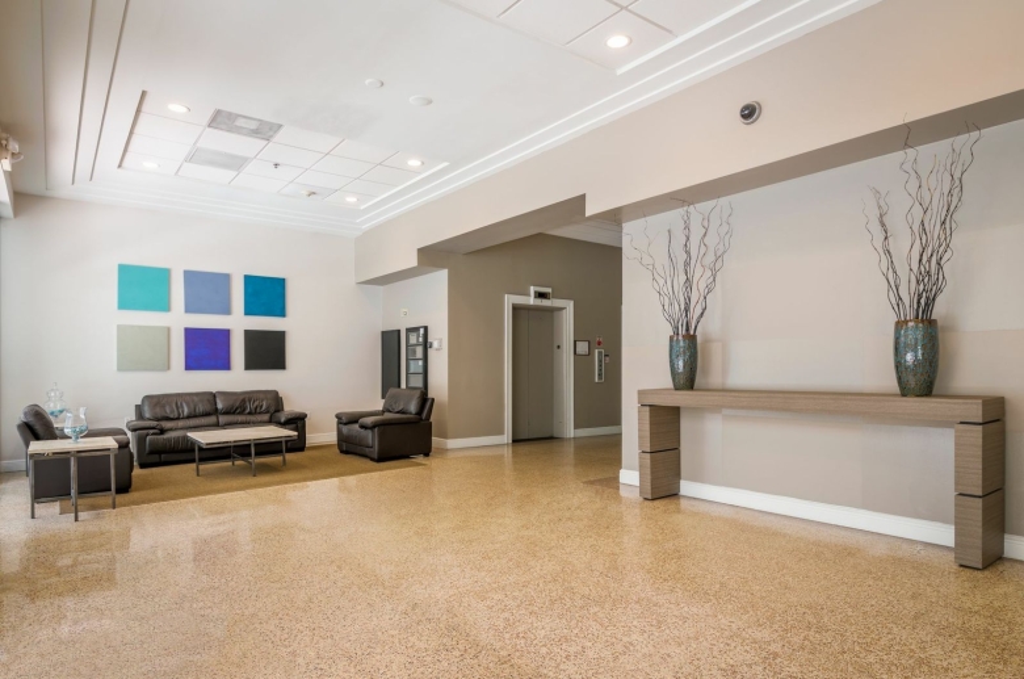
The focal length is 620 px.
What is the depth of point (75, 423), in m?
5.387
